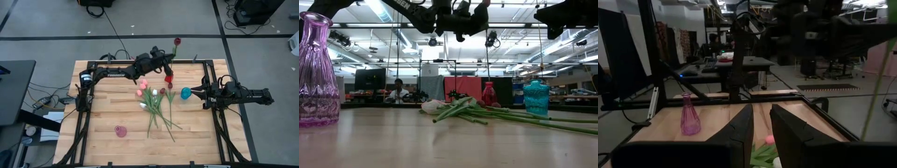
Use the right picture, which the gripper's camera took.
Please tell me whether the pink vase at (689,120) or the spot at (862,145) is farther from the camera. The pink vase at (689,120) is the more distant one.
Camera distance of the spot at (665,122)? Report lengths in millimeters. 604 millimeters from the camera.
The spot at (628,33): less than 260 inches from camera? Yes.
